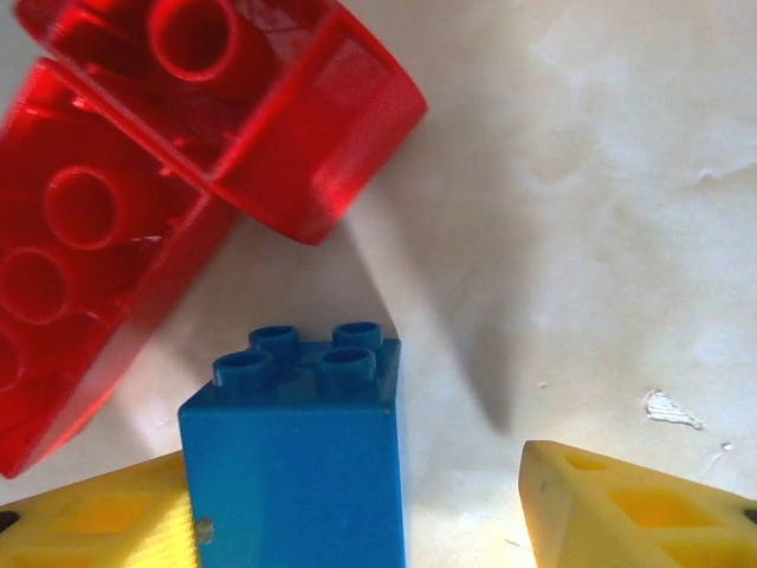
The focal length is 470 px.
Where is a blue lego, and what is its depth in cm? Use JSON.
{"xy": [290, 432], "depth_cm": 6.3}
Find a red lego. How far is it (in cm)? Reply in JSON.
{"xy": [180, 111], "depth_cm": 7.1}
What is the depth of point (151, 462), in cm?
7.9
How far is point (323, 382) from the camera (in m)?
0.07
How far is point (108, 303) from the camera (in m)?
0.08
